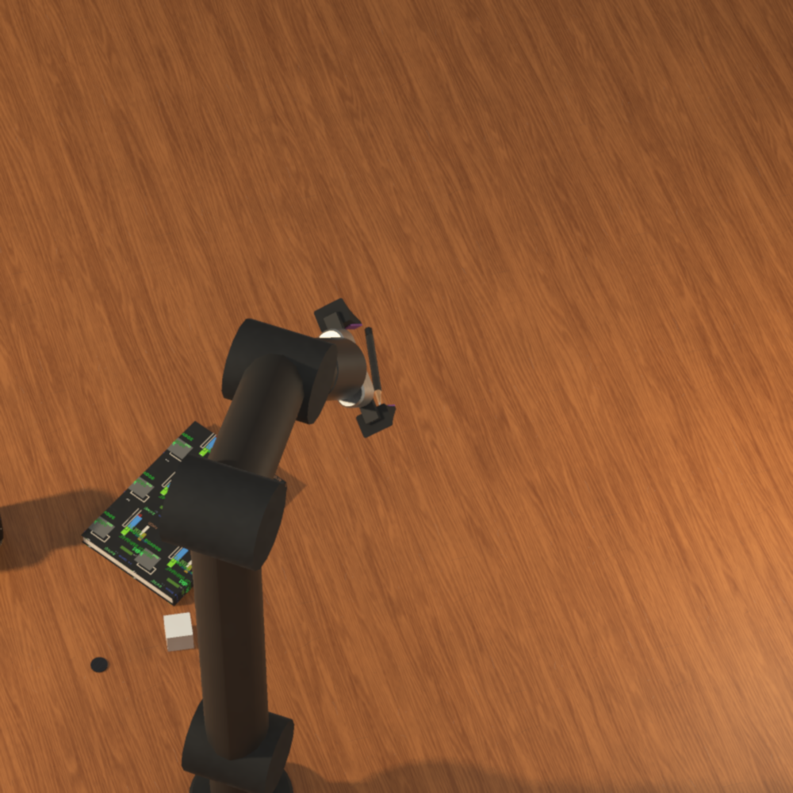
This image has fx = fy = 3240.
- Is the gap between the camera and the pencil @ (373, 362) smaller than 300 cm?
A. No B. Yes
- A.
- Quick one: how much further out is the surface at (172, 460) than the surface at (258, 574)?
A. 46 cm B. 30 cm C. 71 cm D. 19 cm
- C.
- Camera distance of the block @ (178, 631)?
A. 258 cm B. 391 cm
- B.
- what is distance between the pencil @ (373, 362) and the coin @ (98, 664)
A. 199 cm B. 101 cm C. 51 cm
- C.
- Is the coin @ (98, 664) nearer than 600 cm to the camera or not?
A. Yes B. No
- A.
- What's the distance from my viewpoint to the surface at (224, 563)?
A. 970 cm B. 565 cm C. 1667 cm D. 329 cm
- D.
